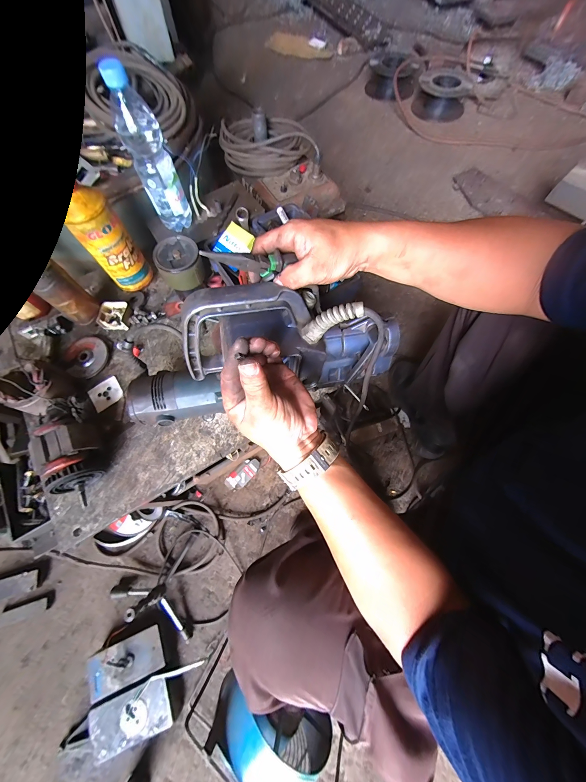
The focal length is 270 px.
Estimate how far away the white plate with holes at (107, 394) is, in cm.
54.2
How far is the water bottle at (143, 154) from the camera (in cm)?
48.7
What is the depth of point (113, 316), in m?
0.582
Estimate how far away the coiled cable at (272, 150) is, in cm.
74.1
